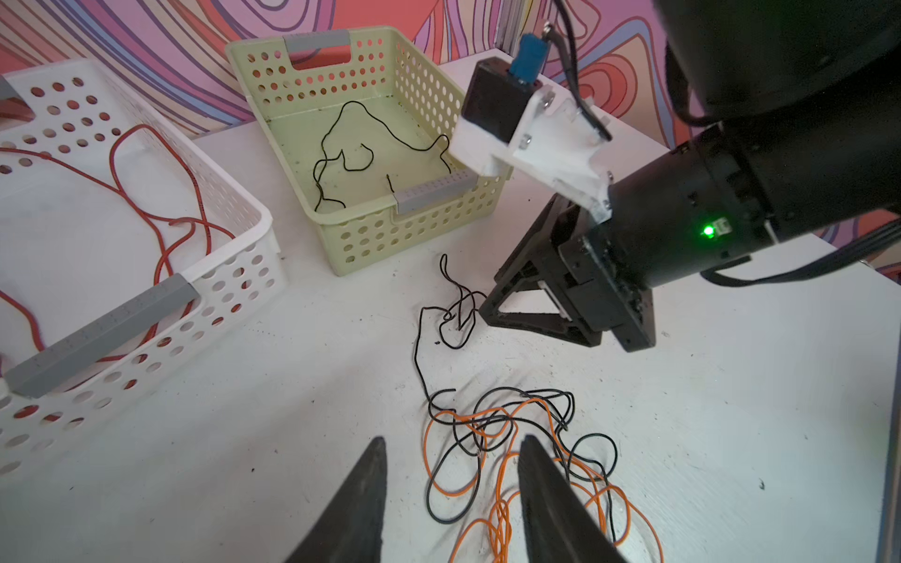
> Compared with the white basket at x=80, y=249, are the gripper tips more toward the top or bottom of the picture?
bottom
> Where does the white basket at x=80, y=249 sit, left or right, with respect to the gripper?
left
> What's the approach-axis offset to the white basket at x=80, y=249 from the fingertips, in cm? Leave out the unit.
20.2
